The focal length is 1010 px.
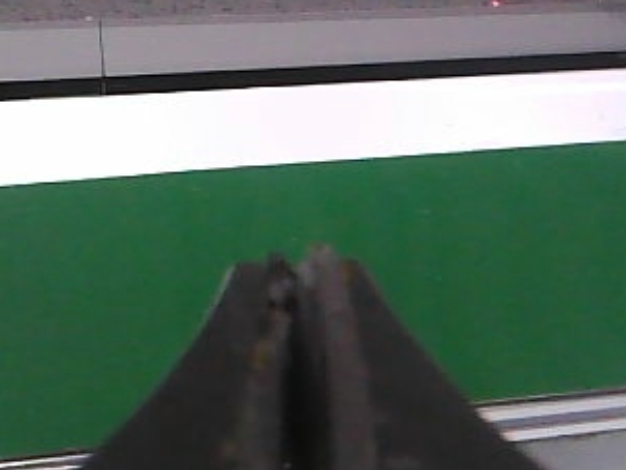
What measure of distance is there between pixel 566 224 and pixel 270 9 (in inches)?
9.97

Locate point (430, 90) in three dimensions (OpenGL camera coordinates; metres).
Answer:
(0.078, 0.095, -0.667)

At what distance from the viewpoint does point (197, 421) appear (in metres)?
0.083

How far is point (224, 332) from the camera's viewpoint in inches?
3.98

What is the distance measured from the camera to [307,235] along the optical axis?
448mm

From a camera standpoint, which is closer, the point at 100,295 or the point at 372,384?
the point at 372,384

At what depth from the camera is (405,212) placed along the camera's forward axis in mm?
463

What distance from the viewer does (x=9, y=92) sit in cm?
64.3

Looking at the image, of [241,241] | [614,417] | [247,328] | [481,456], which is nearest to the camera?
[481,456]

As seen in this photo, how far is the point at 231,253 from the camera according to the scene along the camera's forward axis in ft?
1.434

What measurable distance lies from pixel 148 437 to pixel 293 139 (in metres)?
0.539

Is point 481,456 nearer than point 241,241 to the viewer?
Yes

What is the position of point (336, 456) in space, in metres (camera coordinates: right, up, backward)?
(0.002, -0.017, -0.083)

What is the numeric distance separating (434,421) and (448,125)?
564 millimetres

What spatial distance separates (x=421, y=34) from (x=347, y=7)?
2.49 inches

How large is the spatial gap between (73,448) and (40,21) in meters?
0.326

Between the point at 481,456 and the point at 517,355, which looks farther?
the point at 517,355

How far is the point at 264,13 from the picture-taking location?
62.4cm

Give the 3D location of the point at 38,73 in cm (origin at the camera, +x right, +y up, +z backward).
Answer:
(-17.5, 10.2, -63.7)

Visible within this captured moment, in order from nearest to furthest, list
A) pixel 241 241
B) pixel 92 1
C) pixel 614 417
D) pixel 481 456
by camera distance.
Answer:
pixel 481 456, pixel 614 417, pixel 241 241, pixel 92 1

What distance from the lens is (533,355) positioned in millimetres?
401

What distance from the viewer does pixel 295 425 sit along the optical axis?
106 millimetres

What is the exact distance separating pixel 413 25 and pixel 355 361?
58.8cm
